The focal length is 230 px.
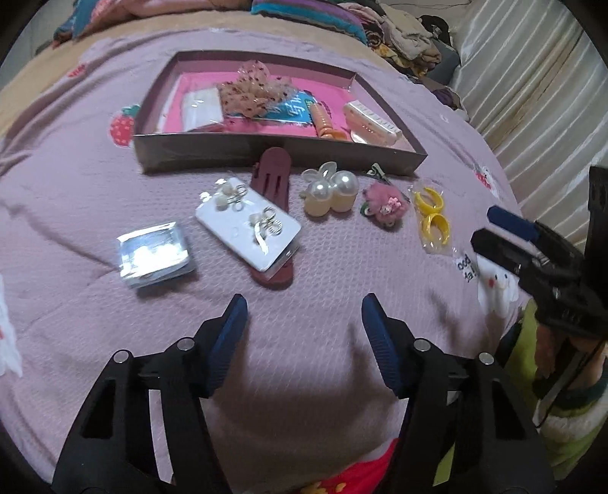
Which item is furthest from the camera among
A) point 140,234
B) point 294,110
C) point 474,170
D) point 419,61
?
point 419,61

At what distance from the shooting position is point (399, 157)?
0.750 feet

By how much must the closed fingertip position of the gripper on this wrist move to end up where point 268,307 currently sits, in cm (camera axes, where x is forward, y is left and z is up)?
(0.9, 2.1, -0.5)

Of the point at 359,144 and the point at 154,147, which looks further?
the point at 359,144

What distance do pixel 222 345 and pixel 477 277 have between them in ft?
0.905

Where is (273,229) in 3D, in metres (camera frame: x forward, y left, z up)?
(0.148, 0.019, 0.008)

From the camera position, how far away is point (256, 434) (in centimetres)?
9.9

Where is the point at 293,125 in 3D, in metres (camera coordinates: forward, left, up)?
(0.238, 0.012, 0.131)

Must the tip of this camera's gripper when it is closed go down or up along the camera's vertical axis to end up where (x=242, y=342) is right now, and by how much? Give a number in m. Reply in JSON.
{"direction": "down", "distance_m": 0.023}

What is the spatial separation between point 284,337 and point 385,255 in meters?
0.108

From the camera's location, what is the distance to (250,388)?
11.2 centimetres

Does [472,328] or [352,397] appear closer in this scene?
[352,397]

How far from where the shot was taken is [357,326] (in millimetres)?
151

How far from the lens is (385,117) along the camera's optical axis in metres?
0.293

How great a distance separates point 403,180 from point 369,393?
22.6 centimetres

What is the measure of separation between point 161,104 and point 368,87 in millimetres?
308

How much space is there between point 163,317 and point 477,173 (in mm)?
560

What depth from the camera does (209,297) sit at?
13.1 cm

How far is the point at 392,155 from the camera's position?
0.222 metres

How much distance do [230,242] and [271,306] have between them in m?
0.047

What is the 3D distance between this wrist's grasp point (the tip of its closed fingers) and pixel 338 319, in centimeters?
3.5

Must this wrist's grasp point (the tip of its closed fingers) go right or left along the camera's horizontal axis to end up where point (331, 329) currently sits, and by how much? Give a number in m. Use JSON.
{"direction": "right", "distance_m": 0.019}

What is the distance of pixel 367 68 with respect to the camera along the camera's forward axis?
1.531 ft

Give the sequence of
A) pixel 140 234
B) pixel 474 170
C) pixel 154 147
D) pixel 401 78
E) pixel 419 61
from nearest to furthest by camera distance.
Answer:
pixel 140 234 < pixel 154 147 < pixel 474 170 < pixel 401 78 < pixel 419 61

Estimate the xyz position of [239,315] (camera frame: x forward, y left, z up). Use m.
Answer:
(0.107, 0.031, -0.035)

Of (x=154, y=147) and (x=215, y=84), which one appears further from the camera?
(x=215, y=84)

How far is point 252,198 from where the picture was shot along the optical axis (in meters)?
0.154
